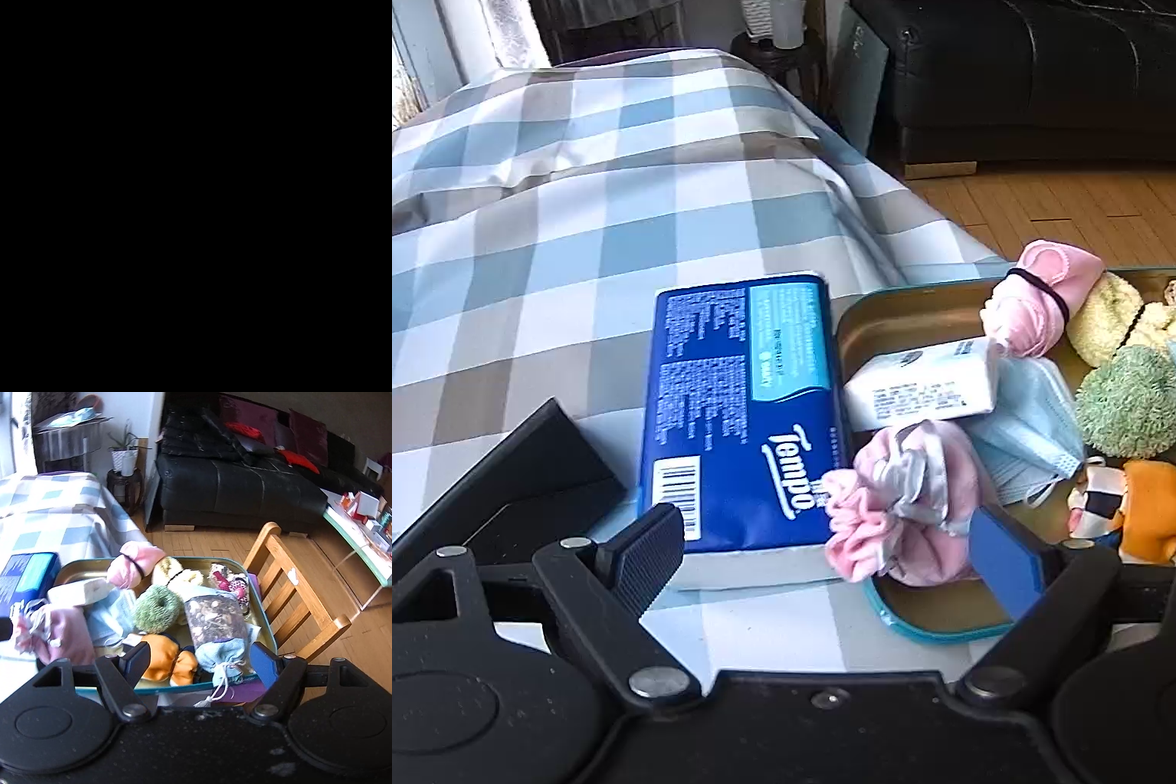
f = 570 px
Q1. What's the 3D distance the surface at <731, 36> to the white tissue pack seen at <925, 390>?
A1. 106.4 centimetres

Q2. how far between the green scrunchie seen at <1132, 414> and the blue face mask seen at <1037, 422>
A2. 5.0 centimetres

Q3. When you look at this picture and think about how far things are from the camera, which would you say is nearer, the surface at <986, 221> or the teal-rimmed metal tray seen at <906, 315>?
A3. The teal-rimmed metal tray seen at <906, 315>

Q4. What is the distance between the camera and the pink drawstring pouch seen at <914, 502>?
A4. 21.6 centimetres

Q5. How far is the blue face mask seen at <1037, 422> from me, looking through this camera?
A5. 26.8 centimetres

Q6. Find the distance between the surface at <1164, 172> and the camera.
A6. 104.8 centimetres

Q7. Find the depth of the orange bow seen at <1166, 509>.
A7. 22.1 centimetres

Q8. How far does the blue Tempo tissue pack seen at <741, 410> lie from the point of view of this shot?
A8. 25.8 centimetres

